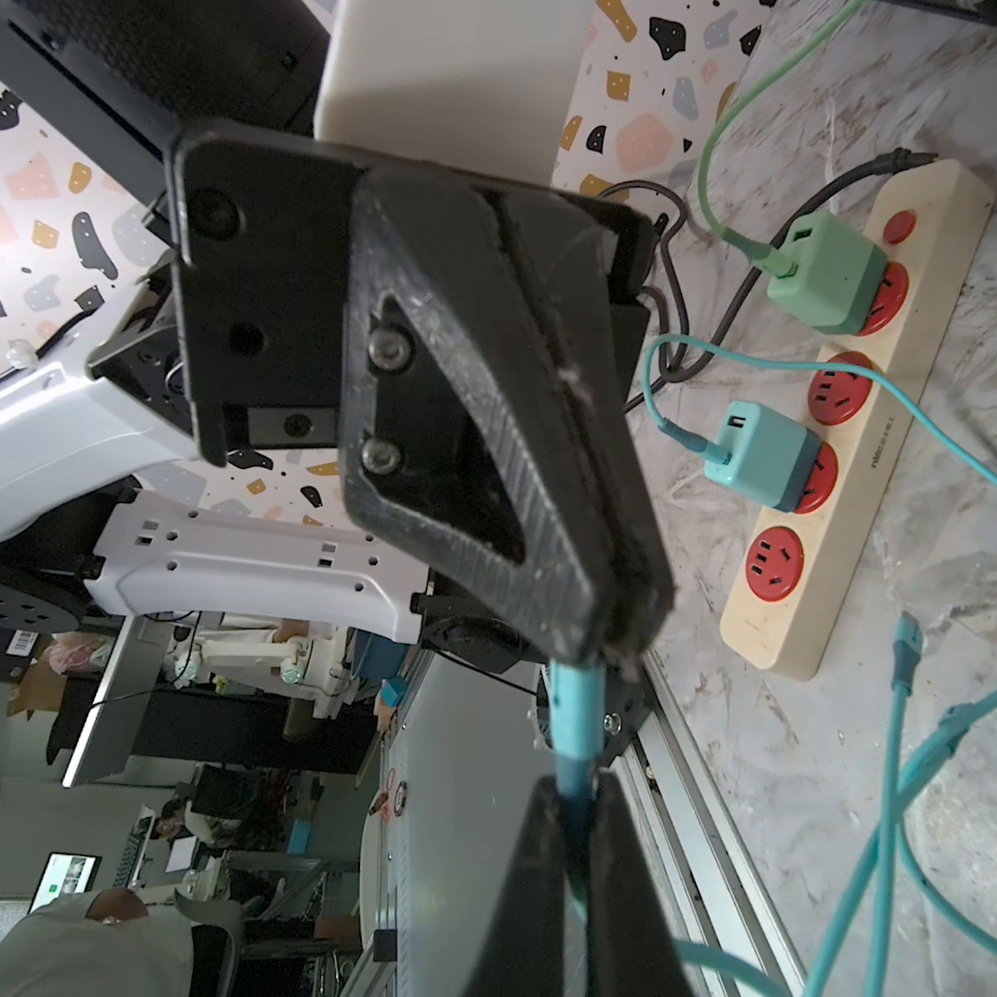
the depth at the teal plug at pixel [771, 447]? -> It's about 11.0 inches away.
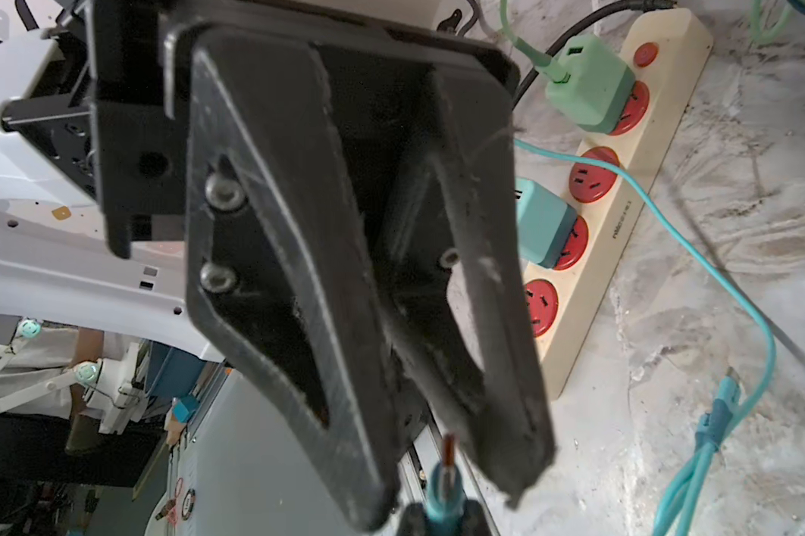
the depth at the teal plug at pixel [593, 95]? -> It's about 12.2 inches away.
